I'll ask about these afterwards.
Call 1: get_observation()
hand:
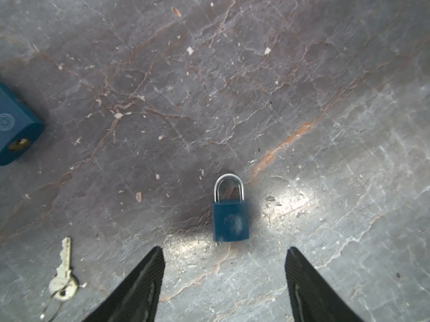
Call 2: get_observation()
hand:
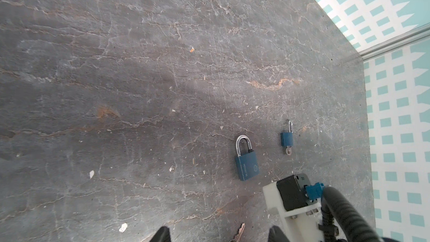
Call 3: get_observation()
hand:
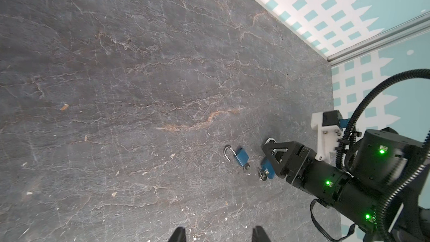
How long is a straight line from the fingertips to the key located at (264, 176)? around 31.5 cm
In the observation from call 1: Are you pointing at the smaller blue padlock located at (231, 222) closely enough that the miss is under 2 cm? yes
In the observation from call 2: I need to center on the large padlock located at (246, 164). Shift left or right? right
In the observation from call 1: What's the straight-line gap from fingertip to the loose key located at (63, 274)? around 12.3 cm
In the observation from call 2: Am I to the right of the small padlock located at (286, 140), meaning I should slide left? no
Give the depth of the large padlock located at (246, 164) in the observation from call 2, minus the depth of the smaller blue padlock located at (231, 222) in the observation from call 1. 15.6 cm
